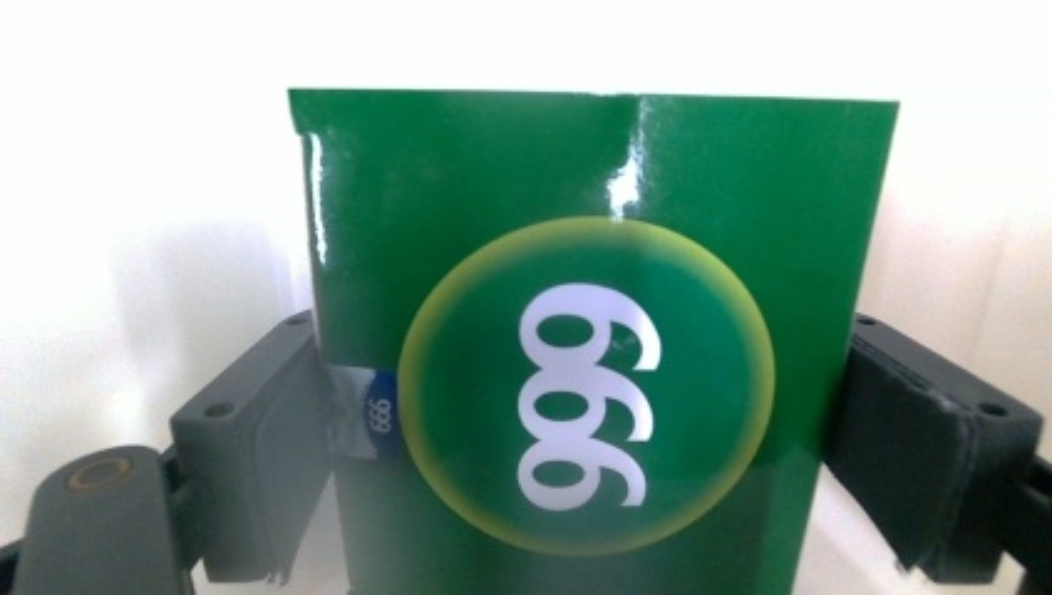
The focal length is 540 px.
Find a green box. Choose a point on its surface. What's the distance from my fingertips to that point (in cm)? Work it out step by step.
Where the fingertips would meet: at (567, 328), depth ≈ 11.2 cm
Green box: at (584, 249), depth ≈ 6.9 cm
Ahead = object depth - fingertip depth = 6.9 - 11.2 = -4.3 cm
Right of the fingertips ≈ -0.1 cm
Down from the fingertips ≈ -1.3 cm
Distance = sqrt(ahead^2 + right^2 + down^2) = sqrt((-4.3)^2 + (-0.1)^2 + (-1.3)^2) = 4.5 cm
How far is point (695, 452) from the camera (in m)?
0.08
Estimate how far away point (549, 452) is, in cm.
7.7
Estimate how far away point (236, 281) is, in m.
0.17
